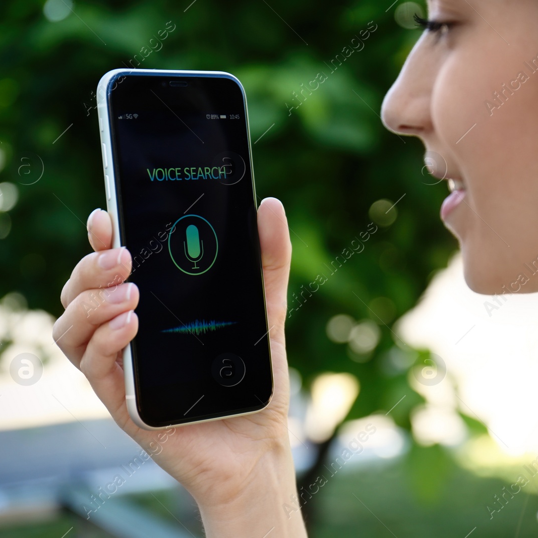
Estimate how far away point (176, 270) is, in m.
0.90
